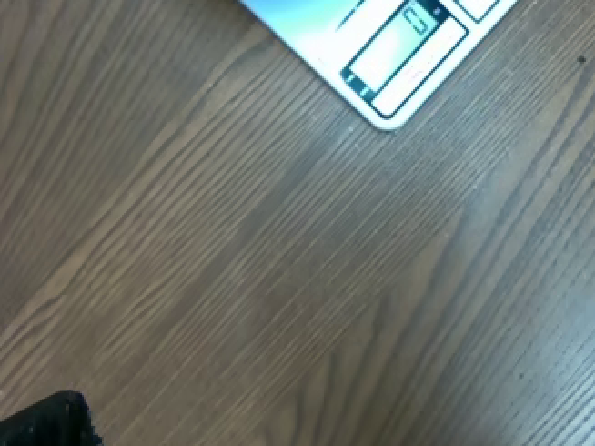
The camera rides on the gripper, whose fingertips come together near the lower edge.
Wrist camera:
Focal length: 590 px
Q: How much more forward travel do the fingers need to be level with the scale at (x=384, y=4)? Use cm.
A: Something like 27.3 centimeters.
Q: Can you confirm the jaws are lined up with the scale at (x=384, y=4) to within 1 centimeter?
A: No.
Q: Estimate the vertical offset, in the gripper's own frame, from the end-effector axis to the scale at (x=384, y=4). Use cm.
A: Go 3.3 centimeters up.
